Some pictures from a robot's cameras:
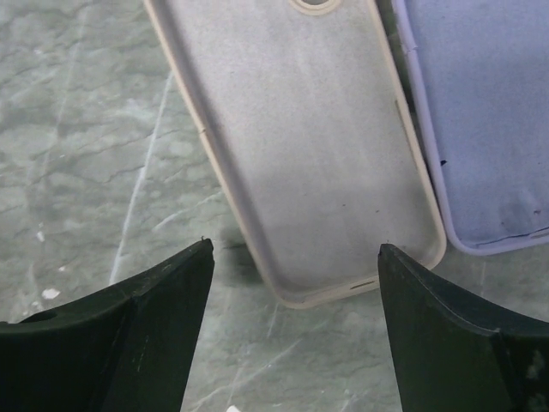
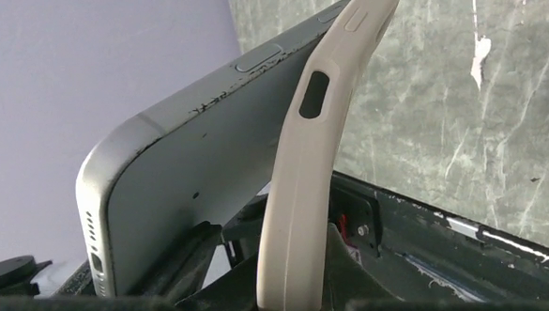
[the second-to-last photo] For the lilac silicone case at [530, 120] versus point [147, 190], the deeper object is point [147, 190].
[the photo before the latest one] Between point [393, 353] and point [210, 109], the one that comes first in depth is point [393, 353].
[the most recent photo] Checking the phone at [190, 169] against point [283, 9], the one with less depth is the phone at [190, 169].
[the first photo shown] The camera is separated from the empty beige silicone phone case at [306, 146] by 15 cm.
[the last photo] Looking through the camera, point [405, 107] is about 34 cm away.
